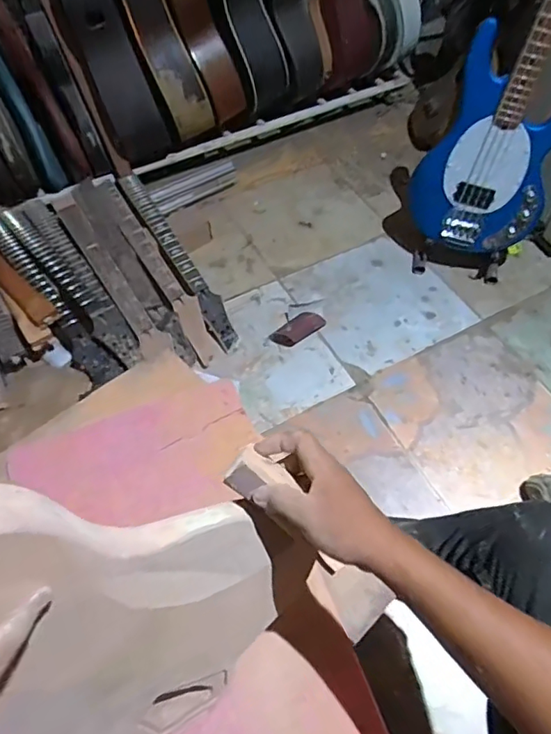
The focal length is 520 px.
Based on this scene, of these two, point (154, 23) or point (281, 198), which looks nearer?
point (154, 23)

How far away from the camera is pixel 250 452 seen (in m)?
0.470

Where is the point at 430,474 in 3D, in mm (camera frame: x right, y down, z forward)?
(343, 238, 1150)

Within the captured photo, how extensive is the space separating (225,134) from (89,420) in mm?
1200

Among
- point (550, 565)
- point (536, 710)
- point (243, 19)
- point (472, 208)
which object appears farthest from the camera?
point (243, 19)

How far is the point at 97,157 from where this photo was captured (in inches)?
58.58

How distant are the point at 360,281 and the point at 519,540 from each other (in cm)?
100.6

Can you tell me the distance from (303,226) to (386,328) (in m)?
0.435

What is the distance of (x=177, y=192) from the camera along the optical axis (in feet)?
5.272

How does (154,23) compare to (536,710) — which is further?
(154,23)

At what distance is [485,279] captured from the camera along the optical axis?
4.600 ft

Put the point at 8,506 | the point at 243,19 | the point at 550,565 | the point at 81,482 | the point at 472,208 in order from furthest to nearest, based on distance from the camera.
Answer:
the point at 243,19
the point at 472,208
the point at 81,482
the point at 550,565
the point at 8,506

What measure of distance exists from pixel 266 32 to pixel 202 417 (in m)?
1.277

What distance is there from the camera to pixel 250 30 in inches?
57.53

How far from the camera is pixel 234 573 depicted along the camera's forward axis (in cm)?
44.2

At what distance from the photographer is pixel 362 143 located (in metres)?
1.836

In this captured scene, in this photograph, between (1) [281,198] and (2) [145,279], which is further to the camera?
(1) [281,198]

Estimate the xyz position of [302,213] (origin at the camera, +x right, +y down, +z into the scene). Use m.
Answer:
(0.082, -0.468, 1.583)

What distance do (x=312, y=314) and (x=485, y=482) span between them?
1.849 feet

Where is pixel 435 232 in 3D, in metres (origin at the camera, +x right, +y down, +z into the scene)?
(0.428, -0.361, 1.391)

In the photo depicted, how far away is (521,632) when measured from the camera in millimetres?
363

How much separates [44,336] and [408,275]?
0.951 meters

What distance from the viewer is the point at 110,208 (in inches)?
57.24
